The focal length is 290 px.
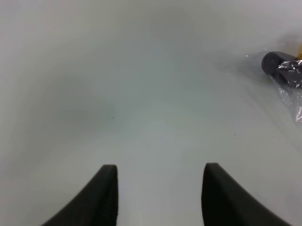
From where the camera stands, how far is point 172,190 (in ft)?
1.11

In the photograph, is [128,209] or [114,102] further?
[114,102]

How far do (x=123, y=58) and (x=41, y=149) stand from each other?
19.7 cm

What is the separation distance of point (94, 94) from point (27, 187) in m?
0.16

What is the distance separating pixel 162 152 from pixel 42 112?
178 mm

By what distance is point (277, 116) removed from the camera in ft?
1.34

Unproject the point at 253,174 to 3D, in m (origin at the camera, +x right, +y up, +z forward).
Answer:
(0.126, -0.077, 0.353)

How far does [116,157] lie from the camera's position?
1.189 feet

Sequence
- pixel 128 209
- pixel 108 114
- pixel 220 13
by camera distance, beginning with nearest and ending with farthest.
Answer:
pixel 128 209 < pixel 108 114 < pixel 220 13

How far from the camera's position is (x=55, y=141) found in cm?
37.5

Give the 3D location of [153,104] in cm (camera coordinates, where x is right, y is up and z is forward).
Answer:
(0.5, 1.0, 41.6)

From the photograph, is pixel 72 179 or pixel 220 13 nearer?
pixel 72 179

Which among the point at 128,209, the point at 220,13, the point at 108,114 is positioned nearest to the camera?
the point at 128,209

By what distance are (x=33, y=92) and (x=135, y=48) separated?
0.586 ft

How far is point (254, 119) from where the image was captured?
0.40 m

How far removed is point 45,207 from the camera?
1.057 ft

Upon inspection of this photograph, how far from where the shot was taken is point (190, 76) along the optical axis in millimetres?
453

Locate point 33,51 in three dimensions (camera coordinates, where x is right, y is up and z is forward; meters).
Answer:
(-0.194, 0.100, 0.480)

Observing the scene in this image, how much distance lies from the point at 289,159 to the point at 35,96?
1.174ft

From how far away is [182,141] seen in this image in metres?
0.38

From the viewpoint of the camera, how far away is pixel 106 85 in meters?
0.44

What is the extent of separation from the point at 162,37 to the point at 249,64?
0.511 feet

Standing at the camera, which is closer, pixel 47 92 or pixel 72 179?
pixel 72 179
